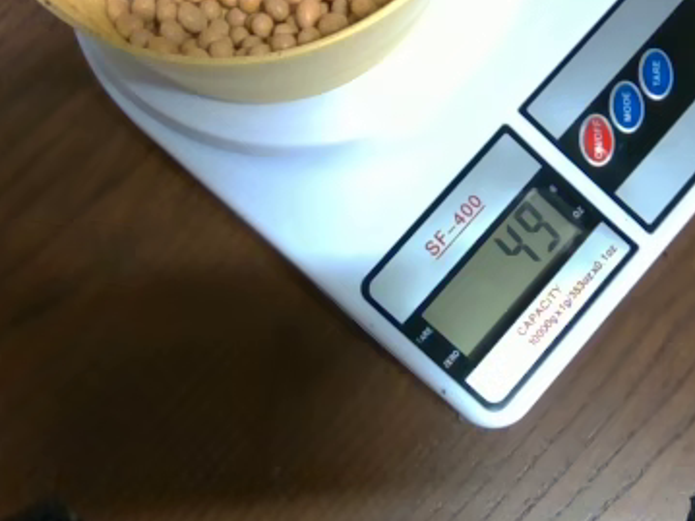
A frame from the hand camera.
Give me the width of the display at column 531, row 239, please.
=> Approx. 1.8 centimetres.
